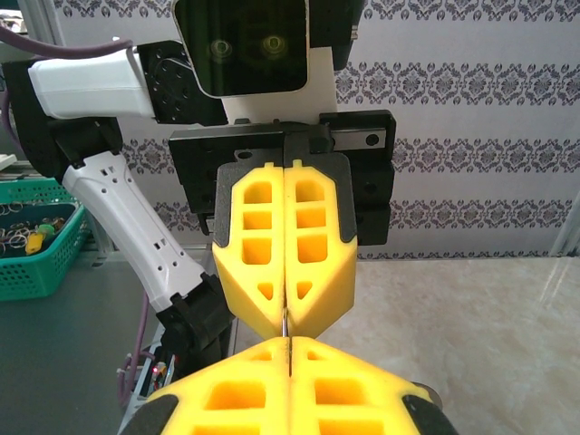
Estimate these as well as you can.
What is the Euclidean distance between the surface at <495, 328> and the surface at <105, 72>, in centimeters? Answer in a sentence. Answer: A string stretched from the surface at <495, 328> to the surface at <105, 72> would measure 64.1 centimeters.
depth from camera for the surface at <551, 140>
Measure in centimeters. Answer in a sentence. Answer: Along the camera's viewing axis, the surface at <551, 140> is 69.1 centimeters out.
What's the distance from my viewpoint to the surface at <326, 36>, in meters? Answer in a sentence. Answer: The surface at <326, 36> is at a depth of 0.128 meters.
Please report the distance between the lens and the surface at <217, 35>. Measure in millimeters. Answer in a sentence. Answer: The camera sees the surface at <217, 35> at a depth of 115 millimeters.
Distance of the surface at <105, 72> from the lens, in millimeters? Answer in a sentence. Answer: The surface at <105, 72> is at a depth of 296 millimeters.
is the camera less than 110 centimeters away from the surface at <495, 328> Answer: Yes.
